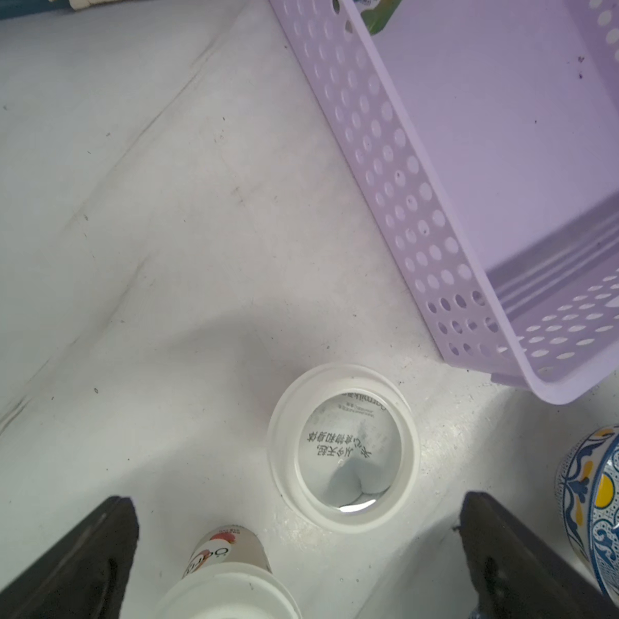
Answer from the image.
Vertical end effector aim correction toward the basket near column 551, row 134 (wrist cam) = Up.
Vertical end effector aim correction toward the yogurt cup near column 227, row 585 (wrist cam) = Down.
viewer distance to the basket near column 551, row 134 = 0.276 m.
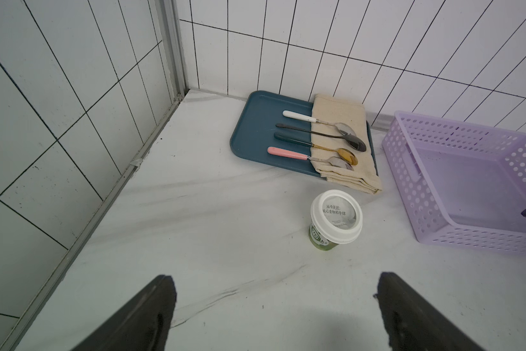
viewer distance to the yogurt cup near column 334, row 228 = 0.277 m.
